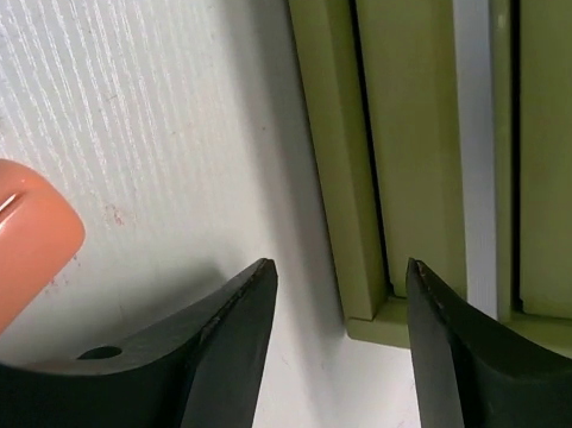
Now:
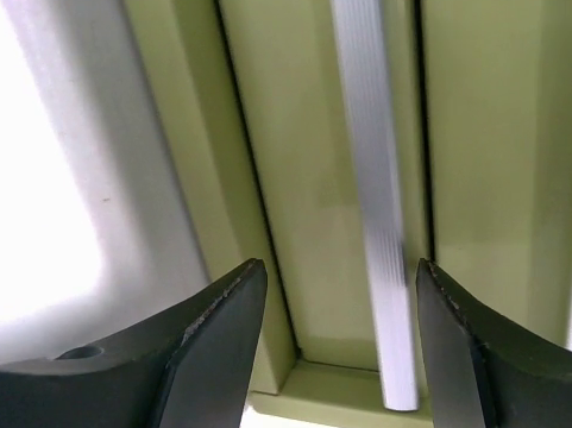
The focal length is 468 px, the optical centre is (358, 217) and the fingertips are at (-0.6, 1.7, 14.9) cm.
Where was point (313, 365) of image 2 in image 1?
[401, 300]
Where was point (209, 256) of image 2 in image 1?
[328, 196]
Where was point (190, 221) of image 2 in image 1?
[315, 167]
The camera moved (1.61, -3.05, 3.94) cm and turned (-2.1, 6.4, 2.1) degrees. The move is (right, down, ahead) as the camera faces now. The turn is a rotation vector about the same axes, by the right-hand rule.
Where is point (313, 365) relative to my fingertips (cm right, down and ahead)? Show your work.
Same point in image 1: (401, 300)
Lens distortion: small
Corrected for the turn = (401, 300) rotated by (2.1, -6.4, -2.1) degrees = (351, 281)
Parallax in y = 281 - 365 = -84 px
Pixels from centre = 281 - 217 = 64 px
Depth = (focal length · move down - pixels from centre · move ahead) / parallax = (468 · (-3.05) - 64 · 3.94) / (-84) = (-1427.4 - 252.16) / (-84) = -1679.56 / (-84) = 20.0 cm
Right of the camera = (x - centre x) · depth / focal length = (313 - 358) · 20.0 / 468 = -1.9 cm
Down from the camera = (y - centre y) · depth / focal length = (365 - 217) · 20.0 / 468 = 6.3 cm
Offset = (right, down, depth) - fingertips = (-1.9, 6.3, 20.0) - (-0.6, 1.7, 14.9) = (-1.3, 4.6, 5.1) cm
Is that point where the fingertips would close? no
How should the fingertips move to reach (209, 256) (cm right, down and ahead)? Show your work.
Same point in image 1: (328, 196)
Lens distortion: small
Corrected for the turn = (328, 196) rotated by (2.1, -6.4, -2.1) degrees = (274, 180)
Parallax in y = 180 - 256 = -76 px
Pixels from centre = 180 - 217 = -37 px
Depth = (focal length · move down - pixels from centre · move ahead) / parallax = (468 · (-3.05) - (-37) · 3.94) / (-76) = (-1427.4 - (-145.78)) / (-76) = -1281.62 / (-76) = 16.9 cm
Right of the camera = (x - centre x) · depth / focal length = (209 - 358) · 16.9 / 468 = -5.4 cm
Down from the camera = (y - centre y) · depth / focal length = (256 - 217) · 16.9 / 468 = 1.4 cm
Offset = (right, down, depth) - fingertips = (-5.4, 1.4, 16.9) - (-0.6, 1.7, 14.9) = (-4.8, -0.3, 2.0) cm
Is that point where the fingertips would close? maybe
